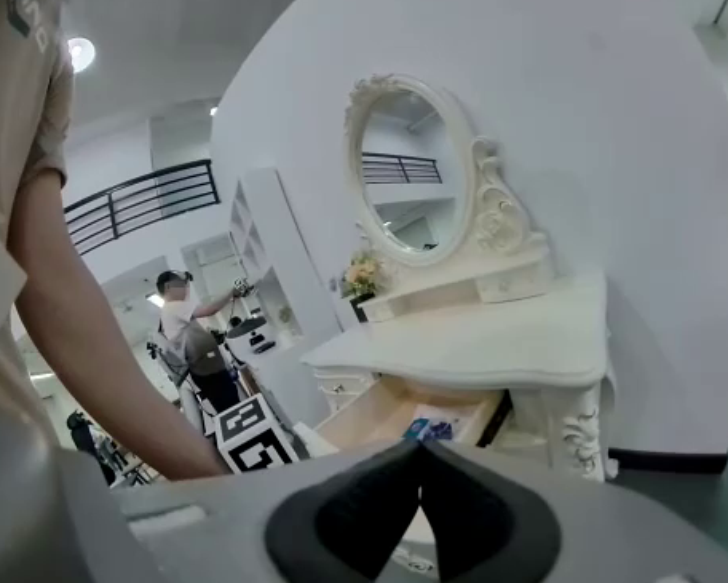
> Looking at this photo, is the surface at column 644, row 344 farther from the camera than the surface at column 284, row 241? Reply YES or NO.
NO
> What is the Euclidean distance between the surface at column 516, row 435 and the surface at column 284, row 317? Round it. Say it as you would aloud.
two hundred five centimetres
> Give the depth of the surface at column 289, row 253 relative to the camera. Round it. Say it as you would aloud.
one hundred sixty-two centimetres
> Find the depth of the surface at column 358, row 245. Round it. Say it as you would aloud.
one hundred eighteen centimetres
